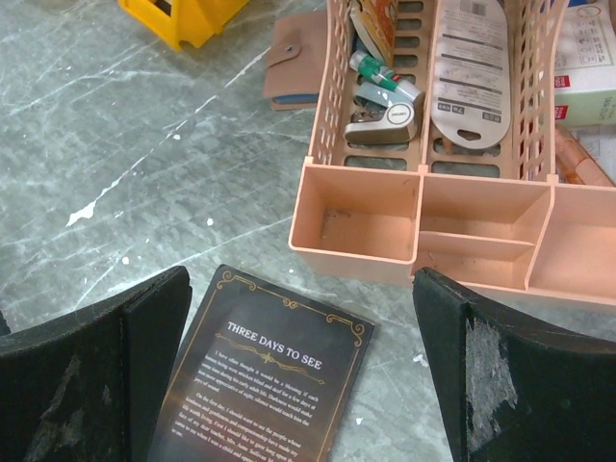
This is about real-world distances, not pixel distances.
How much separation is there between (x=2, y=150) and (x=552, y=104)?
0.578m

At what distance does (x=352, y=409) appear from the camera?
296 millimetres

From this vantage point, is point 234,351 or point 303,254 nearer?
point 303,254

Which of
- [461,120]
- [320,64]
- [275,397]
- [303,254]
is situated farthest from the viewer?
[320,64]

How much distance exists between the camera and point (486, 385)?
87 millimetres

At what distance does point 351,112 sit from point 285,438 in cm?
29.3

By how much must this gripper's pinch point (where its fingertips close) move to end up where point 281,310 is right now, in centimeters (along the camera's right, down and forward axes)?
(-2.5, 5.2, 16.8)

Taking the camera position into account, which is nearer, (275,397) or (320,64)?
(275,397)

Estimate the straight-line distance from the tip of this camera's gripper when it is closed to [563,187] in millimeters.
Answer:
182

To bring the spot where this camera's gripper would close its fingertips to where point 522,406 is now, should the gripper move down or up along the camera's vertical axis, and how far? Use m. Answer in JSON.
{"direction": "down", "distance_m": 0.017}

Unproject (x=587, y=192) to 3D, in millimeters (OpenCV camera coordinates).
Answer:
(169, -22, 232)

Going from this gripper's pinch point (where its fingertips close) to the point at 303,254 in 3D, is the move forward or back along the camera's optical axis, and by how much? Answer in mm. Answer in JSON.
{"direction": "forward", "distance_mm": 117}

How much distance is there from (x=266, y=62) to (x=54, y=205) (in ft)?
0.932

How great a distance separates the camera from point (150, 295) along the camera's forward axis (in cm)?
11.6

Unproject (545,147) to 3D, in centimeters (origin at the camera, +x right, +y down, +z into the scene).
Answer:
(15.5, -5.4, 25.2)

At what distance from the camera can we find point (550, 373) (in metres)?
0.063

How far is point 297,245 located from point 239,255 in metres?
0.106

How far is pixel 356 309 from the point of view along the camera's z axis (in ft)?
1.052

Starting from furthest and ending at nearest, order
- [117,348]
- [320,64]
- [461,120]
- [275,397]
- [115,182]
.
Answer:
[115,182] → [320,64] → [461,120] → [275,397] → [117,348]

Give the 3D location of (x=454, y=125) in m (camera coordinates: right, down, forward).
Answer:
(0.122, -0.089, 0.329)

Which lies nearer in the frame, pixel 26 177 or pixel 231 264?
pixel 231 264

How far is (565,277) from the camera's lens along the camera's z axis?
0.280 metres

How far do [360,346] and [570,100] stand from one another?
24.2 centimetres

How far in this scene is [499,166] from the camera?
0.331 metres

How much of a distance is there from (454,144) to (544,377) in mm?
310

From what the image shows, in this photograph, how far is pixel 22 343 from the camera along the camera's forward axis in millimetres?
78

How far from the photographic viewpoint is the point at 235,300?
1.068 ft
